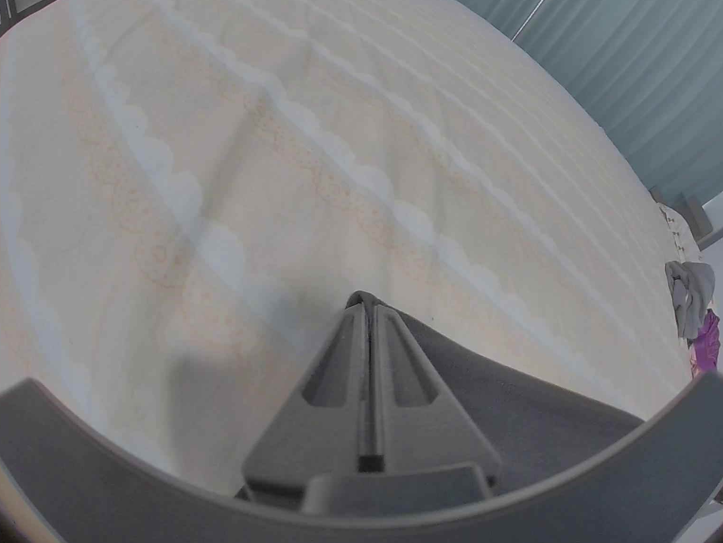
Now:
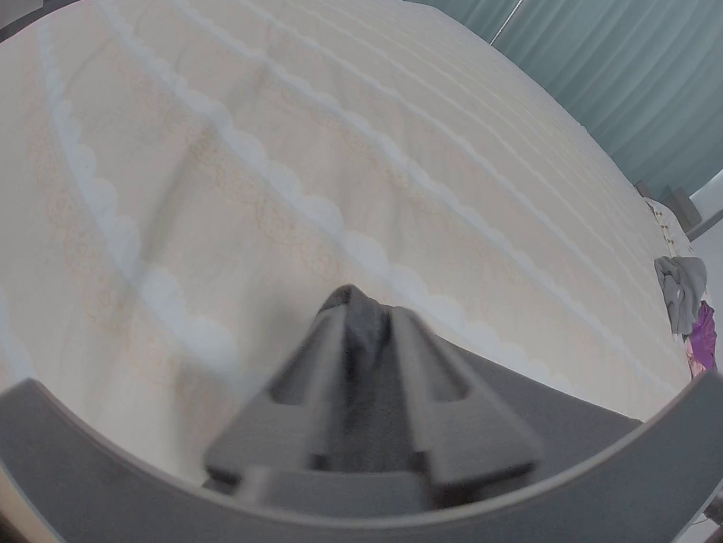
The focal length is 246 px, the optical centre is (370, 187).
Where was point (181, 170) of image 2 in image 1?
[238, 134]
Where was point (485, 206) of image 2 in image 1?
[515, 190]
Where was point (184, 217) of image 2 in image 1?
[244, 178]
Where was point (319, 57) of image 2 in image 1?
[358, 41]
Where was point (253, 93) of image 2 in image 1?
[301, 69]
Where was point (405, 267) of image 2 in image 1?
[449, 238]
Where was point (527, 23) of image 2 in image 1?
[549, 20]
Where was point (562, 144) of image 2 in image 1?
[582, 141]
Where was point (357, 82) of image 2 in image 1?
[395, 67]
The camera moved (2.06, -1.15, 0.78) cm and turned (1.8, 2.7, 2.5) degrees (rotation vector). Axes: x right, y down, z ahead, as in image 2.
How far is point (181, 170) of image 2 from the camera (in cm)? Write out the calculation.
Same point in image 1: (238, 134)
Lens distortion: too large to triangulate
Depth by eye ~ 10.3 cm
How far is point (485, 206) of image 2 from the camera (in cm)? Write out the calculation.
Same point in image 1: (515, 190)
Lens distortion: too large to triangulate
Depth by eye ~ 18.7 cm
